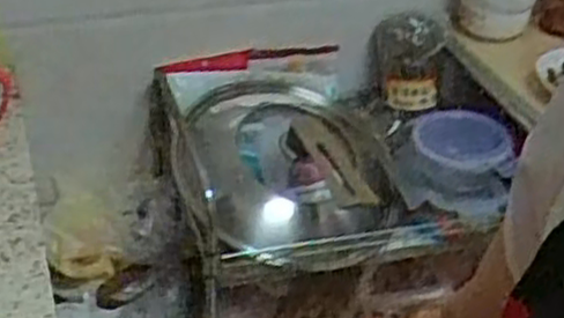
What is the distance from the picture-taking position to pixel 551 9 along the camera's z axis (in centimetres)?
133.0

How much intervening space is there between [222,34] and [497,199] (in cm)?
44.1

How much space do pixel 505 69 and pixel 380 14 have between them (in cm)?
19.8

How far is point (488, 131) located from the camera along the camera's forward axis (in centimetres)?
120.0

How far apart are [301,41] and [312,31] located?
0.074ft

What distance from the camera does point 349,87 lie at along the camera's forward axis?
4.414 feet

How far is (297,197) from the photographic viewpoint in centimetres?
121.3

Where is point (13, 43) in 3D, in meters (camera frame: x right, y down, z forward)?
(-0.358, -0.154, 1.182)

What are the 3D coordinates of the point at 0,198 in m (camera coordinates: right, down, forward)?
(-0.322, 0.045, 1.015)

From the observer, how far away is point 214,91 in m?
1.280

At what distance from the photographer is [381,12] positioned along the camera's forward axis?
1.331 metres

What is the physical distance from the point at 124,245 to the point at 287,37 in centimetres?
38.3

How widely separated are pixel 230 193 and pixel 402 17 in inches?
14.60

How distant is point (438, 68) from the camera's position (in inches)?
52.70

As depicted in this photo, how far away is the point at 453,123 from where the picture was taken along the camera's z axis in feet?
3.976

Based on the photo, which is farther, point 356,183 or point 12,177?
point 356,183

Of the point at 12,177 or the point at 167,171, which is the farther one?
the point at 167,171

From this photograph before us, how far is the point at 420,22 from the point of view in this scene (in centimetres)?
129.7

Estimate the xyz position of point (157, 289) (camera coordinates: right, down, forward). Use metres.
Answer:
(-0.174, 0.183, 1.252)

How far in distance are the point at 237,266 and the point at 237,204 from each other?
0.143 meters
